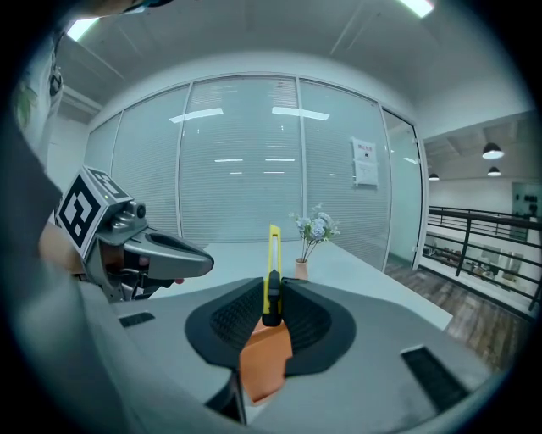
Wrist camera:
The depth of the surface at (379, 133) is 112 centimeters.
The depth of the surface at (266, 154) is 104 centimeters.
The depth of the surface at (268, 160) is 105 centimeters.
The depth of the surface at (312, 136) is 105 centimeters.
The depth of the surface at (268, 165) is 105 centimeters.
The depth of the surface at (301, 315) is 7 centimeters.
